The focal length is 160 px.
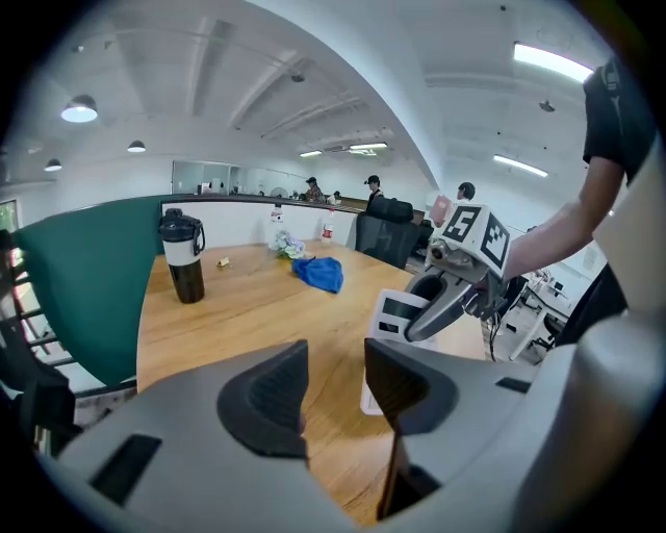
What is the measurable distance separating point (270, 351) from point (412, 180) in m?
5.344

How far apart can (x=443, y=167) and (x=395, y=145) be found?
149.6 cm

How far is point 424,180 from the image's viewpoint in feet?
12.795

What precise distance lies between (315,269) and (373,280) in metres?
0.236

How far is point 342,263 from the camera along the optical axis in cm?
71.9

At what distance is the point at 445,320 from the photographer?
0.158m

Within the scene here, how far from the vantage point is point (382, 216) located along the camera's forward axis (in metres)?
1.205

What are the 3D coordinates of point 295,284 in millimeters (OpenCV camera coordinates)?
(-120, 66, 480)

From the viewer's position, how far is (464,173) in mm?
3089

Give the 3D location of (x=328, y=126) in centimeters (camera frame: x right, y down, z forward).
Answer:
(-14.2, -394.5, 363.5)

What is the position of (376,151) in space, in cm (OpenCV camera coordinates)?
(134.4, -352.8, 420.0)

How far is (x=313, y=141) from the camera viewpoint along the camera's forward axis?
15.014 ft

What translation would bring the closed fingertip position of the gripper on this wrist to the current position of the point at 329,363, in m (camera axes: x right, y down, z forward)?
(-0.015, 0.129, 0.146)

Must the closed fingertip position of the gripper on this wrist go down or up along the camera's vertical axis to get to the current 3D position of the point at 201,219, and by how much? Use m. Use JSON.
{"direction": "up", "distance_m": 0.242}

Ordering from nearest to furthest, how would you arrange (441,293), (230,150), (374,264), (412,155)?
1. (441,293)
2. (374,264)
3. (412,155)
4. (230,150)

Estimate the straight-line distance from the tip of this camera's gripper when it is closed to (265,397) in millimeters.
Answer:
69

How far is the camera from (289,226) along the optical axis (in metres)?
0.867

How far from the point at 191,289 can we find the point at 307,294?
11.85 inches

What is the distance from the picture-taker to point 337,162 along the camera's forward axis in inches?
198.23

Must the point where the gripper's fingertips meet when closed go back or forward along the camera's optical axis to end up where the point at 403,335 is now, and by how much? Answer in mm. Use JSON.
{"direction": "forward", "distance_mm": 64}

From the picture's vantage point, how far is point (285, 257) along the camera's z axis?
65.0 centimetres

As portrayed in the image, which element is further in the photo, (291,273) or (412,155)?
(412,155)

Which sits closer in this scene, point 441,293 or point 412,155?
point 441,293

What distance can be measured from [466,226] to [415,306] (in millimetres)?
125

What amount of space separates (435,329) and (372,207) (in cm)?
120.5

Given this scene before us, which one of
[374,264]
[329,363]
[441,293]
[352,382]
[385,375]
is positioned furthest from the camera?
[374,264]

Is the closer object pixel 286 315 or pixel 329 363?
pixel 329 363
